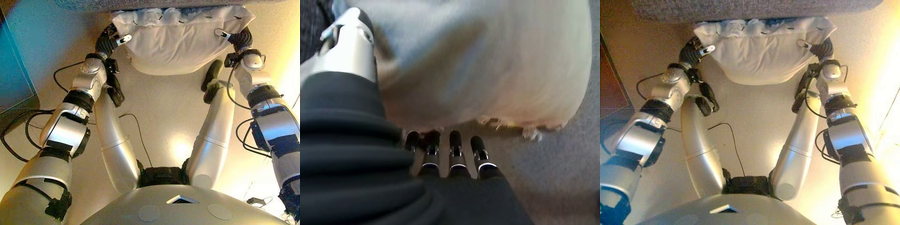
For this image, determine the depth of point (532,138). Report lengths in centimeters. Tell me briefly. 33.8 cm from the camera.
